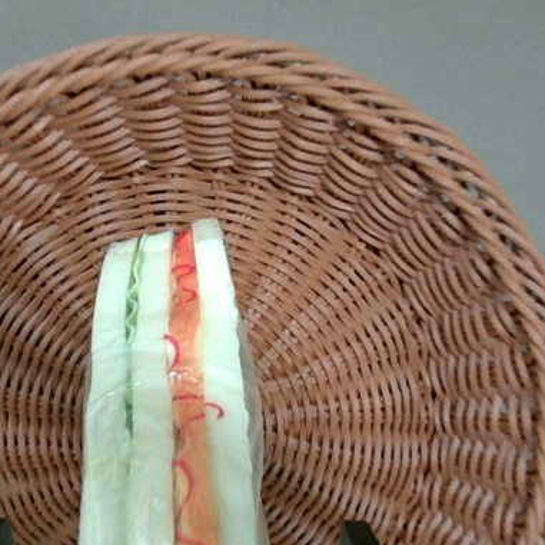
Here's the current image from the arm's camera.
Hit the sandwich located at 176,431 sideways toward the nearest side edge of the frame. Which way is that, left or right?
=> Left
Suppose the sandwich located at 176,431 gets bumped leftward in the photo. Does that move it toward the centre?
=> No
